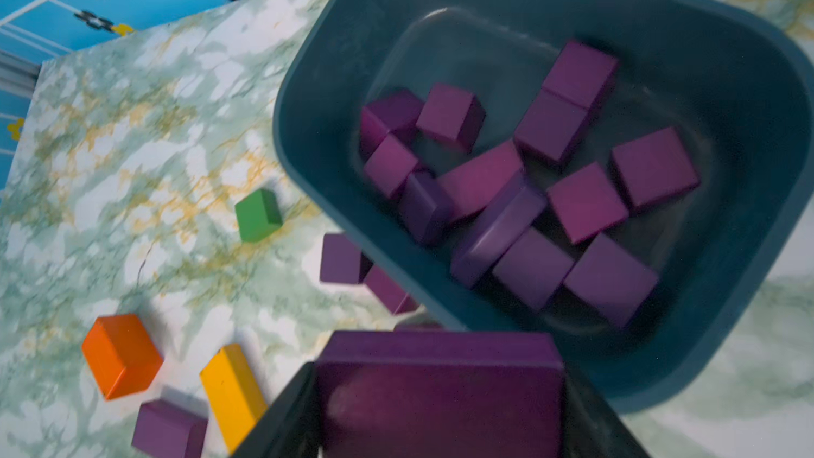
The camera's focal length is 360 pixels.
With columns numbered from the right edge, is the column shift that would bring the orange block at (122, 357) to the centre positive or negative? negative
Explaining to a person looking back at the camera: is the purple brick at (433, 402) on their left or right relative to the orange block at (122, 357)? left
Which of the purple brick at (433, 402) or the orange block at (122, 357) could a straight wire from the camera reach only using the longer length? the orange block
If the rule is 'grab the orange block at (122, 357) unless it is farther from the camera than the purple brick at (433, 402)', should the orange block at (122, 357) be grabbed? no
